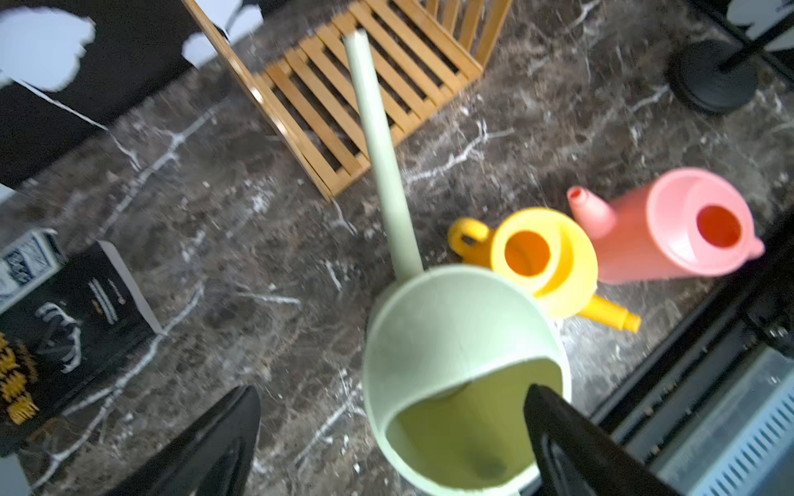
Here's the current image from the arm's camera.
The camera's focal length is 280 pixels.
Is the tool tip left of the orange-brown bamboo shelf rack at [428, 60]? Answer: yes
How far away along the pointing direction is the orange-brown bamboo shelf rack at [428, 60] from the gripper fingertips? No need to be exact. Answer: roughly 41 centimetres
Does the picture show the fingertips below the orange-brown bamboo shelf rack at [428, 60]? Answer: yes
